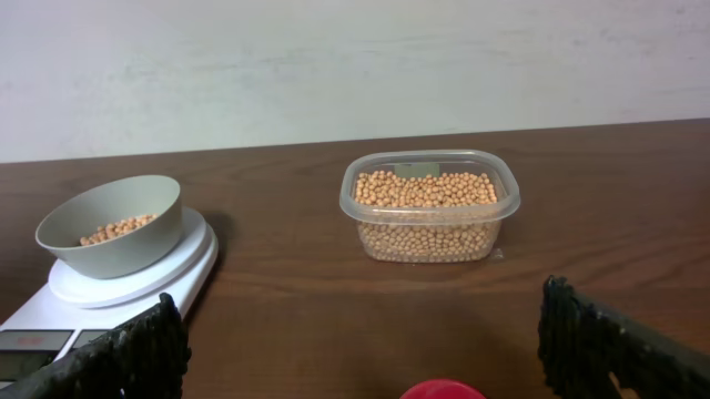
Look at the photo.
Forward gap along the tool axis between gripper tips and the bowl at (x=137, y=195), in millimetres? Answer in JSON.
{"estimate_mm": 270}
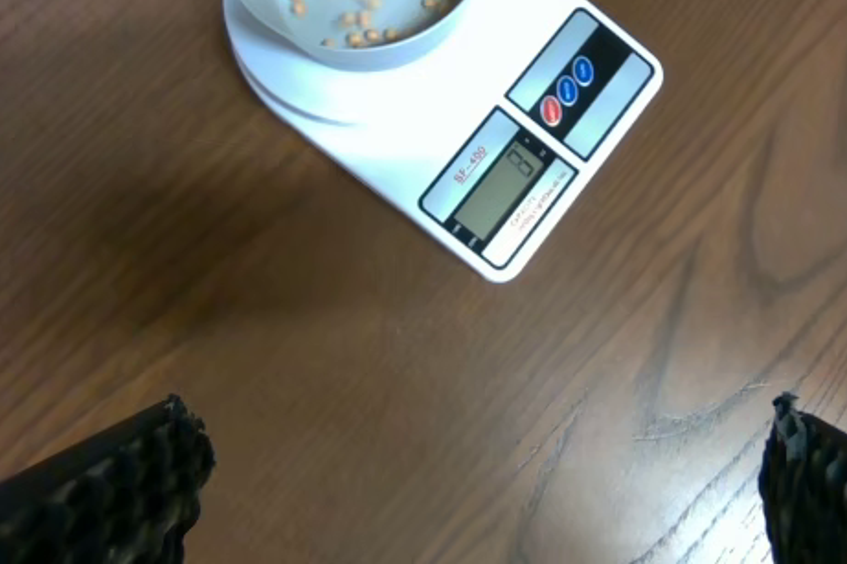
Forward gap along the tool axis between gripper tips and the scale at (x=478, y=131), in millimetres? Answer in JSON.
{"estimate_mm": 230}
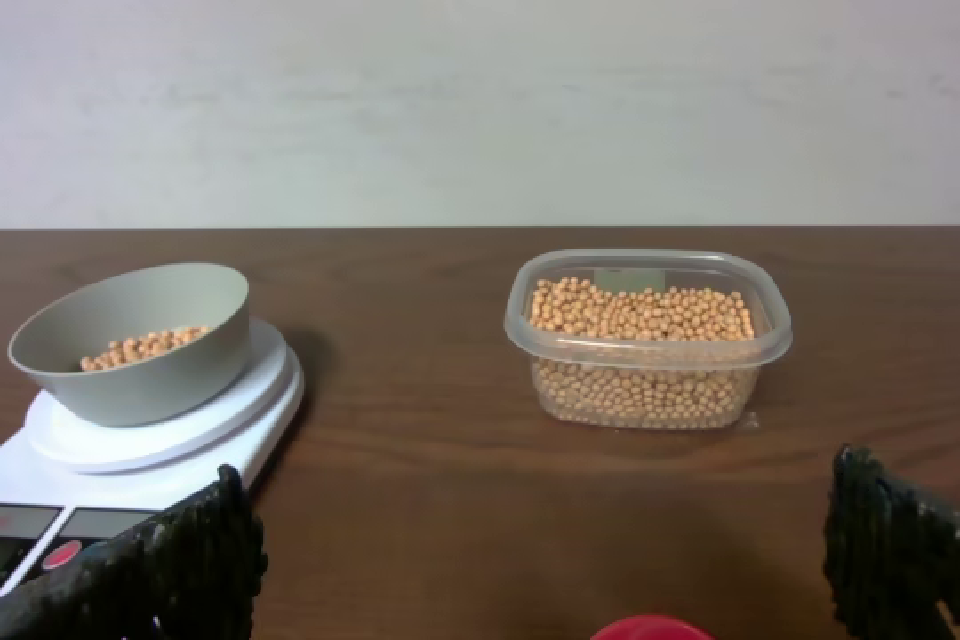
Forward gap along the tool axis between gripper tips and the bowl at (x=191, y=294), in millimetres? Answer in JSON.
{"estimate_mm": 271}
